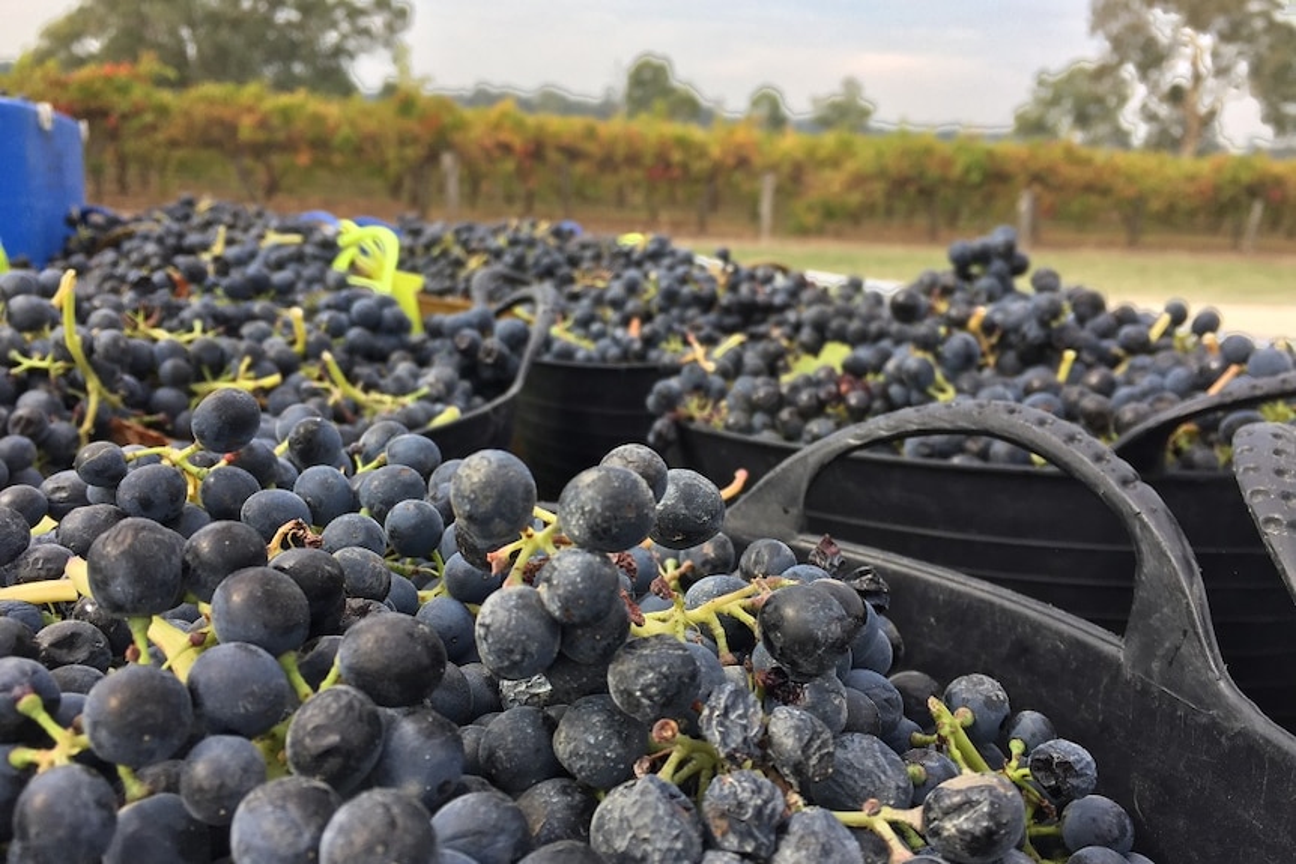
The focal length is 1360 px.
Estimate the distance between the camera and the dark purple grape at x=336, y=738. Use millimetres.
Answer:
about 199 millimeters
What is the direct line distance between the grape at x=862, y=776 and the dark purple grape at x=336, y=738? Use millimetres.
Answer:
about 87 millimeters
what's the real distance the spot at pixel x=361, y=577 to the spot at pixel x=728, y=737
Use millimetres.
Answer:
about 76 millimeters
